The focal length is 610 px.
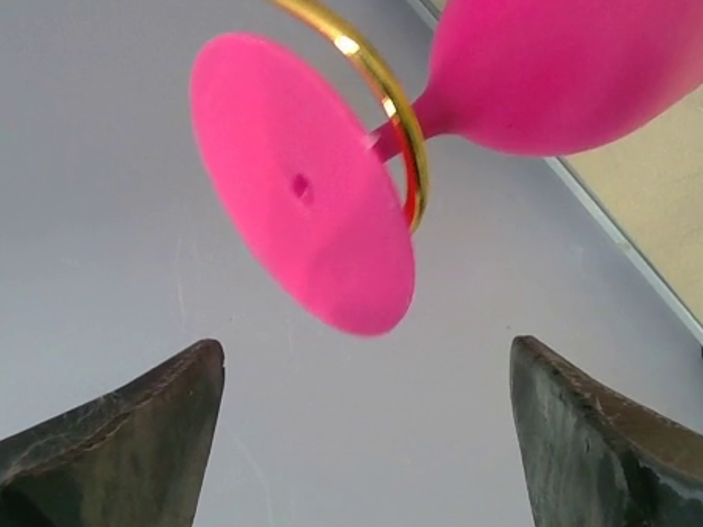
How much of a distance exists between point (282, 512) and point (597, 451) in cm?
28.7

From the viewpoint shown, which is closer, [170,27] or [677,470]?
[677,470]

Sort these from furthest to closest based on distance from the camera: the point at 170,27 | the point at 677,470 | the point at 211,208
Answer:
the point at 170,27 > the point at 211,208 > the point at 677,470

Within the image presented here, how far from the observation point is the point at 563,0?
15.8cm

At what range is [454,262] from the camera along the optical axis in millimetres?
437

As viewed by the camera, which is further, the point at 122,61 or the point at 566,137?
the point at 122,61

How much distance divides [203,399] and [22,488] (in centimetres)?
6.3

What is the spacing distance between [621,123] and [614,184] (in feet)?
0.820

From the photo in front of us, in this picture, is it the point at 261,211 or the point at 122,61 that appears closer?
the point at 261,211

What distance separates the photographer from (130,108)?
1.359 ft

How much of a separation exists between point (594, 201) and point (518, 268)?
0.080 m

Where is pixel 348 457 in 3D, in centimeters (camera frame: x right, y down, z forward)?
(-0.1, 11.4, 36.1)

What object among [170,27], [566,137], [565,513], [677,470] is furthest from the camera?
[170,27]

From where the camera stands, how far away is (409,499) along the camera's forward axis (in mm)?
361

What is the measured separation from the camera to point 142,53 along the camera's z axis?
435mm

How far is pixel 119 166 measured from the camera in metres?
0.396

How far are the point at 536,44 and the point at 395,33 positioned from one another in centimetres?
37.4

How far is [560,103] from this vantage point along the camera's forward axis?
168 millimetres

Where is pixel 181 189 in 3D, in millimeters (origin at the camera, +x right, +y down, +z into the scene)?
(-110, -48, 402)

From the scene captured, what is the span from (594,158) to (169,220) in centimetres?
29.2

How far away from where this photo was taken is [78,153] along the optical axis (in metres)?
0.391

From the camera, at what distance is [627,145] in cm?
39.1

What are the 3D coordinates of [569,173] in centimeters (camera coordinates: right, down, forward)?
(16.9, -6.9, 45.6)
